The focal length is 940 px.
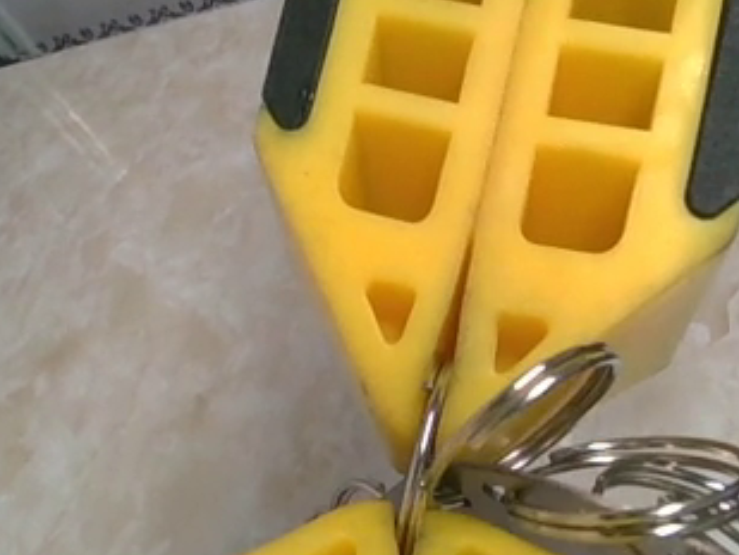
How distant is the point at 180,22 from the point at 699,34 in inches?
30.29

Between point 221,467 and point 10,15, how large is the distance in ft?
2.043

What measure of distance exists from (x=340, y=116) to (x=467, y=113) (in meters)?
0.013

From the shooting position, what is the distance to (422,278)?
0.095 meters

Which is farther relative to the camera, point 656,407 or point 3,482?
point 3,482

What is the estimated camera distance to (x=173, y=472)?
0.530 m

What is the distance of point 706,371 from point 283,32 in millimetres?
379

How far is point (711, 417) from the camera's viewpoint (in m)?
0.423

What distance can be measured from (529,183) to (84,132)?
0.727 m

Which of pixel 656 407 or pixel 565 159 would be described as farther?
pixel 656 407

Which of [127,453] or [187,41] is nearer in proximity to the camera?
[127,453]

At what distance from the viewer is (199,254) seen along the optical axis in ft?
2.055

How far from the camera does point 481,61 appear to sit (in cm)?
9.8

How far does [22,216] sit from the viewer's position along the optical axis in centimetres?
73.4

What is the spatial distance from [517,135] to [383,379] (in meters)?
0.028

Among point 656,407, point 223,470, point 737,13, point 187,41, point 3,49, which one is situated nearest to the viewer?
point 737,13

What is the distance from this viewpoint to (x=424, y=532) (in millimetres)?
87

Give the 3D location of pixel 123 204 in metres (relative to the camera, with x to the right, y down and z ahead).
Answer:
(-0.180, -0.054, 0.693)

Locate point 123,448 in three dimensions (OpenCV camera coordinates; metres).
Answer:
(-0.142, 0.098, 0.555)

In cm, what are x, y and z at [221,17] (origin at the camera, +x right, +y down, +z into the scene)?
(-12.5, -22.0, 78.9)

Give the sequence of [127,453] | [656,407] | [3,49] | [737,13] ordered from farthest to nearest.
[3,49], [127,453], [656,407], [737,13]

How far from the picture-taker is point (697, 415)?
1.398 feet

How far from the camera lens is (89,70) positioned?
825mm
